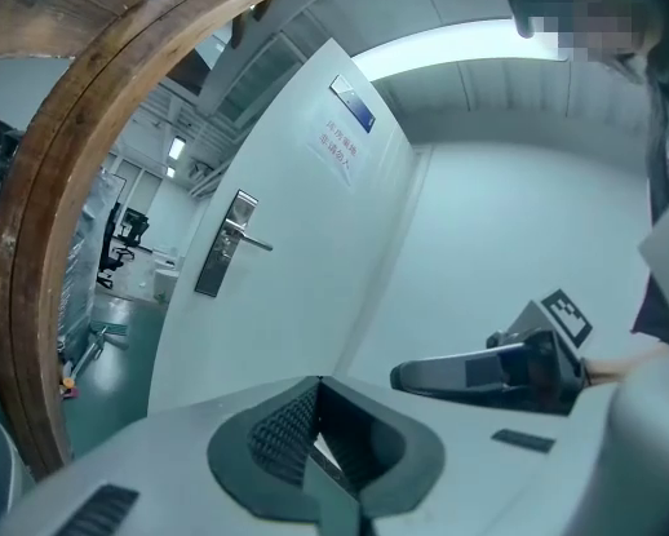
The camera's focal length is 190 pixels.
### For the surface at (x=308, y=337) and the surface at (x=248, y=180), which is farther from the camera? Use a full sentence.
Checking the surface at (x=308, y=337) against the surface at (x=248, y=180), the farther from the camera turns out to be the surface at (x=308, y=337).

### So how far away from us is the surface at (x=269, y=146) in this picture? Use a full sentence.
In camera coordinates, the surface at (x=269, y=146) has a depth of 0.567 meters.

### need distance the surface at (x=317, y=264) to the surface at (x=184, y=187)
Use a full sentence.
The Euclidean distance from the surface at (x=317, y=264) to the surface at (x=184, y=187) measures 4.730 meters.

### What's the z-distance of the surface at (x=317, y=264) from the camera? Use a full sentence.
Looking through the camera, the surface at (x=317, y=264) is about 0.805 meters away.

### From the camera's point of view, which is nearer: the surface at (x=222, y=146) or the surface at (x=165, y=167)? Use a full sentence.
Of the surface at (x=222, y=146) and the surface at (x=165, y=167), the lower depth value goes to the surface at (x=222, y=146).

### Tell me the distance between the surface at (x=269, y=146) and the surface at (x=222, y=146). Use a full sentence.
The Euclidean distance from the surface at (x=269, y=146) to the surface at (x=222, y=146) measures 3.055 meters.

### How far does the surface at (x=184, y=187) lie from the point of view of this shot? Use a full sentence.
The estimated depth of the surface at (x=184, y=187) from the camera is 3.578 meters.

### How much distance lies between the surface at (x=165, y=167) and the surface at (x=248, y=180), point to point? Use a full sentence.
The straight-line distance between the surface at (x=165, y=167) and the surface at (x=248, y=180) is 4.903 meters.

